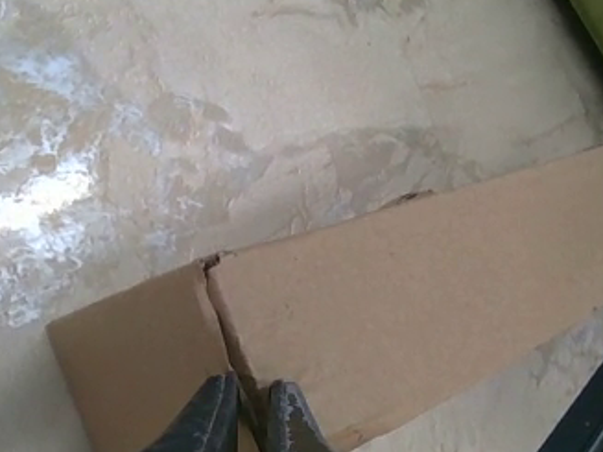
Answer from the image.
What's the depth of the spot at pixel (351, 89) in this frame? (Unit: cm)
Around 32.5 centimetres.

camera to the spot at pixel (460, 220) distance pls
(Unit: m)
Around 0.199 metres.

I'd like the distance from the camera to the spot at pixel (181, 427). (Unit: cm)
Around 11.2 centimetres.

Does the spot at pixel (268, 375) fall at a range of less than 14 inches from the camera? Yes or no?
Yes.

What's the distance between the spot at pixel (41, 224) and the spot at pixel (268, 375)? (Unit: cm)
Around 11.0 centimetres.

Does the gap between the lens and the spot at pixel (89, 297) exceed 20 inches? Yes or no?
No.

